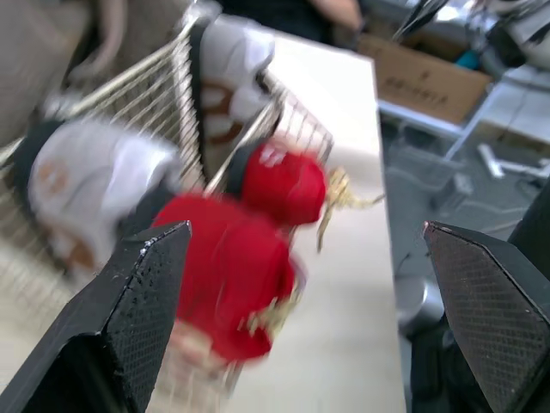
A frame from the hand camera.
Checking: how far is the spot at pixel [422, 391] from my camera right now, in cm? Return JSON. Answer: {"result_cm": 38.5}
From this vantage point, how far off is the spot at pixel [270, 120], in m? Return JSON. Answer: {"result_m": 0.278}
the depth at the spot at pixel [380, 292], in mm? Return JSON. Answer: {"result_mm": 367}
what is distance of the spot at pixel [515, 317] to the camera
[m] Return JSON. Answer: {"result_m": 0.064}
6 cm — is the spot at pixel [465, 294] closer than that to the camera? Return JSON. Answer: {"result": false}
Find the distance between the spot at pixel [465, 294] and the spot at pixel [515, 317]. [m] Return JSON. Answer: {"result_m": 0.018}
